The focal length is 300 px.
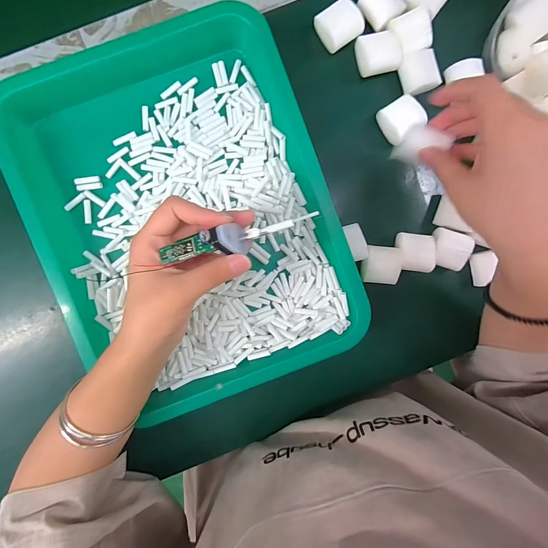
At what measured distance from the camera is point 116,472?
0.893 ft

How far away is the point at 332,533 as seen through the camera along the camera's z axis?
0.195 meters

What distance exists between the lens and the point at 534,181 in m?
0.191

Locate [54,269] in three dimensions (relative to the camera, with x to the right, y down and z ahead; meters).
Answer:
(-0.193, -0.004, 0.251)

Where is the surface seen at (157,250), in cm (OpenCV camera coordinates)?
(-7.9, -1.6, 19.6)

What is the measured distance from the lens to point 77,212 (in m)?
0.282

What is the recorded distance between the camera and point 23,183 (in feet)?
0.816

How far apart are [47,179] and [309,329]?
0.940ft

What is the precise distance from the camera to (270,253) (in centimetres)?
29.4

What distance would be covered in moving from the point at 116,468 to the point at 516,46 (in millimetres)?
535

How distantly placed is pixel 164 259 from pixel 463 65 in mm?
326

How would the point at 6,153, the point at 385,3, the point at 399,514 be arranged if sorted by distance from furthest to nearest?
the point at 385,3
the point at 6,153
the point at 399,514

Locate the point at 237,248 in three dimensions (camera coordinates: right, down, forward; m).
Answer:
(-0.024, -0.017, 0.193)

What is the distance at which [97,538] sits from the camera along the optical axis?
0.715 ft

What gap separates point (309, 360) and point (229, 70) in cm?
28.9

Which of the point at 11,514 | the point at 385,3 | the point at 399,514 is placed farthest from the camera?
the point at 385,3

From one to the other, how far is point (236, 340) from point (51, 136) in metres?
0.262

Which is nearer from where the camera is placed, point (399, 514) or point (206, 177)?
point (399, 514)

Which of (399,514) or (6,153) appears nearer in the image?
(399,514)

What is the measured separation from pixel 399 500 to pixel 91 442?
221mm

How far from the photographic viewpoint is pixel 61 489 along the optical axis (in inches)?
8.74

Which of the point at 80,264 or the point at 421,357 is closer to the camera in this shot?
the point at 80,264

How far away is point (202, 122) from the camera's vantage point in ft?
0.912
